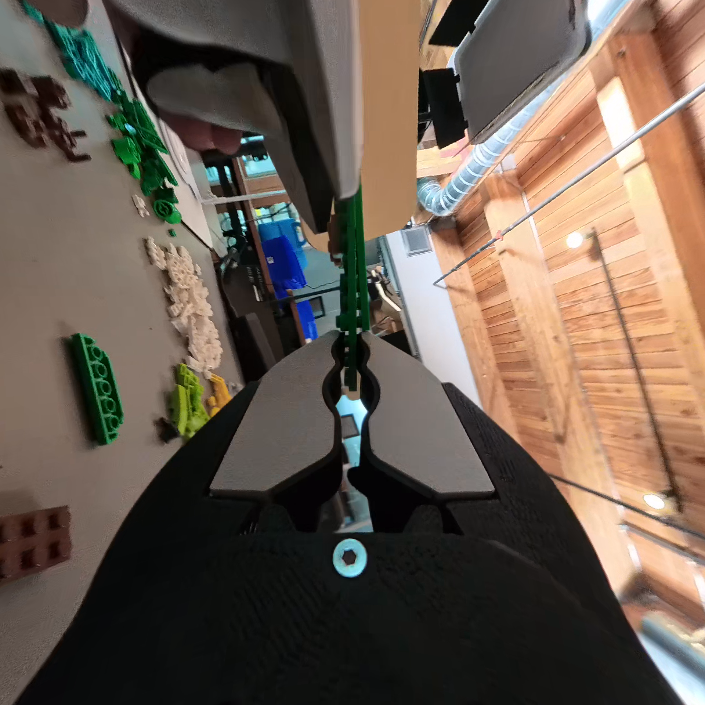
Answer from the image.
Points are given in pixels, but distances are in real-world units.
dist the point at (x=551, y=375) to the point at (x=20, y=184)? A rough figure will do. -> 355 cm
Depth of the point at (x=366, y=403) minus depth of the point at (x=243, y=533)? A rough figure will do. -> 5 cm
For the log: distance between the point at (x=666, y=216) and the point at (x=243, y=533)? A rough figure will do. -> 266 cm
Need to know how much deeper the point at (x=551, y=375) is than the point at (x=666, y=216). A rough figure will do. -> 121 cm
